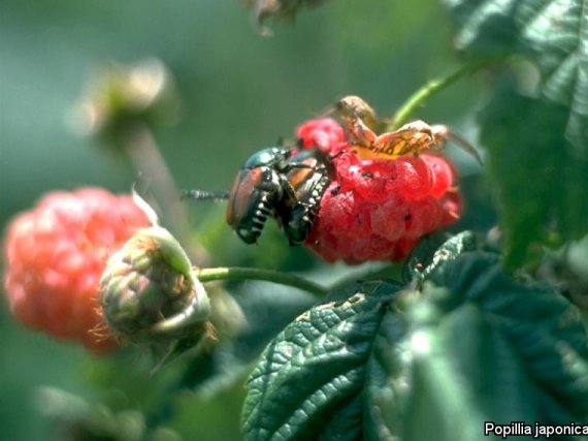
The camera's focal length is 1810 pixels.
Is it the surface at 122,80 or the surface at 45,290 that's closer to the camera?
The surface at 45,290.
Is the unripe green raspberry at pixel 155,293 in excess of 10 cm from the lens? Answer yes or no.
Yes.
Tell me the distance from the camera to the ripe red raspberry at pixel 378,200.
19.6 cm.
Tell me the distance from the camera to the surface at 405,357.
18.6 cm.
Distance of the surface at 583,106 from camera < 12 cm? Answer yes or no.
No.
